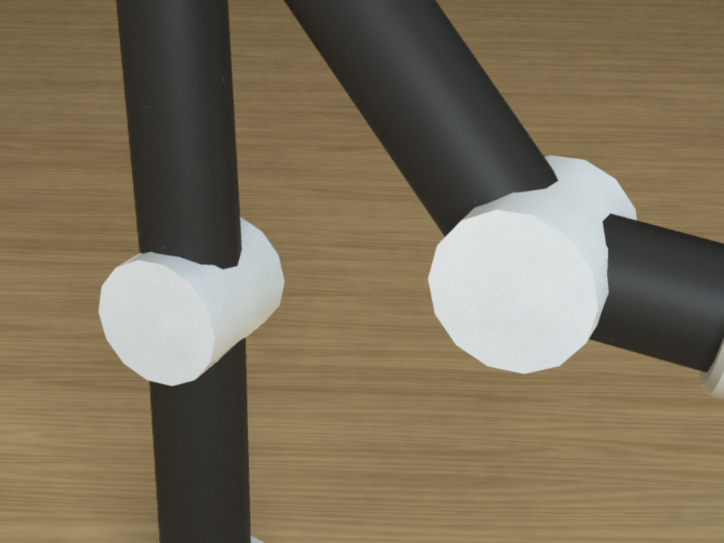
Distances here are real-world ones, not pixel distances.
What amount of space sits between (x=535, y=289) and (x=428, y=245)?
736mm

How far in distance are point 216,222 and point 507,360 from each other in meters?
0.17

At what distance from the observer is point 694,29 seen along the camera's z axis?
2.07 metres

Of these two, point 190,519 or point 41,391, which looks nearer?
point 190,519

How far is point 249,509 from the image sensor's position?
62.4 centimetres

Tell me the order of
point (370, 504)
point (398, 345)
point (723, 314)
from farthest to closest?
point (398, 345) → point (370, 504) → point (723, 314)

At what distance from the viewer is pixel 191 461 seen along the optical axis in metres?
0.58

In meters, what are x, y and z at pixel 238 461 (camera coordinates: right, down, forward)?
(-0.062, 0.095, 0.598)

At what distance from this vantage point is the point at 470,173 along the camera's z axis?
1.415ft

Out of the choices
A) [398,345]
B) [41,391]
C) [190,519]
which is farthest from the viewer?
[398,345]

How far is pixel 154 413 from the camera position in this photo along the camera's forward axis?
586 mm

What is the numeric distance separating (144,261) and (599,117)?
3.694 ft

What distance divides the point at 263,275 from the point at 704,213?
2.584 feet

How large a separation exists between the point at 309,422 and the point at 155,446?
26.2 cm

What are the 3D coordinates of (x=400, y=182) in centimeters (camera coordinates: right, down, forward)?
(4.3, -9.9, 132.0)

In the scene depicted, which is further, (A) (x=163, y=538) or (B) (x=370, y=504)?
(B) (x=370, y=504)

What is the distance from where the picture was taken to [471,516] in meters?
0.75

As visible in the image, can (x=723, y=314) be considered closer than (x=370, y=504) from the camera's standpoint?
Yes

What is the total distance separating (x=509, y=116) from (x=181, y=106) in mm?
152

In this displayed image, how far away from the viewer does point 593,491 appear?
77.5 cm

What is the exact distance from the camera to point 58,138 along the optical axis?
1446 mm

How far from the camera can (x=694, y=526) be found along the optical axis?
2.431 feet

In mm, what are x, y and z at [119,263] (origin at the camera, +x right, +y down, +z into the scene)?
(-224, -7, 1101)
